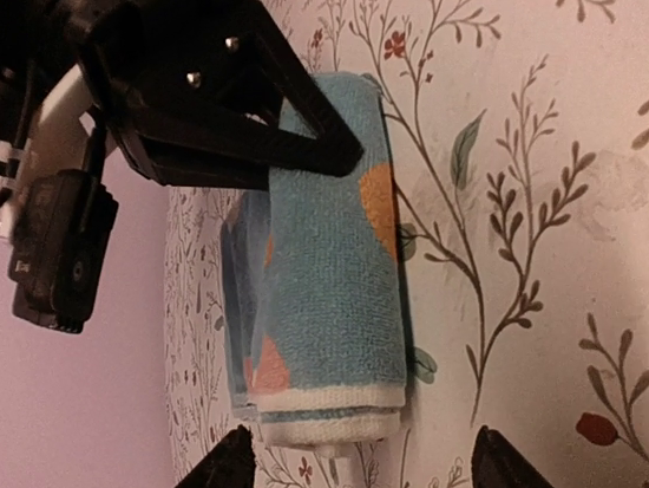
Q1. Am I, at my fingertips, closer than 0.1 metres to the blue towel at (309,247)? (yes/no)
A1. Yes.

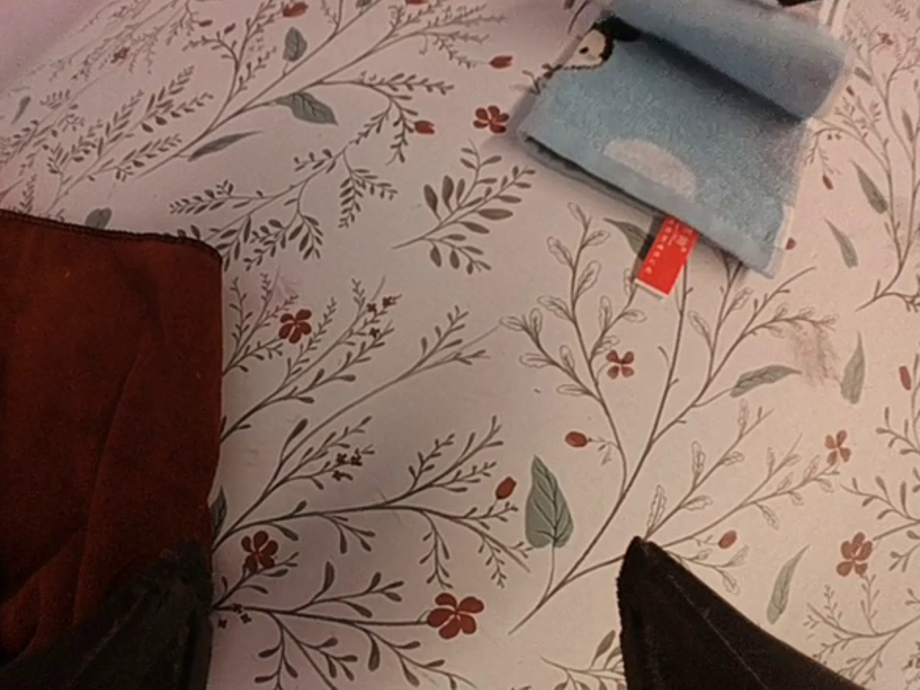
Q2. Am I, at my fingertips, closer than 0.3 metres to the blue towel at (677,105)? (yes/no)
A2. Yes.

